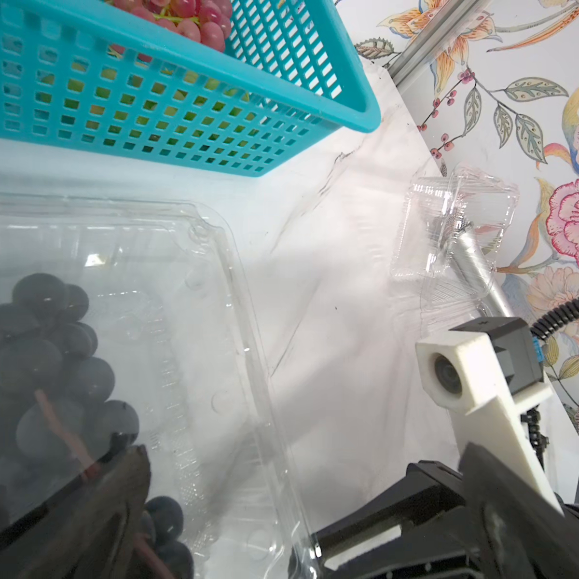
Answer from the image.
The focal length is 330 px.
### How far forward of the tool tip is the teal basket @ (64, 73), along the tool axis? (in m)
0.097 m

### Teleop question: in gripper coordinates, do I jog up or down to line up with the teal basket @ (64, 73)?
Up

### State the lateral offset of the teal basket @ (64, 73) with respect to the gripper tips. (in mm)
Left by 102 mm

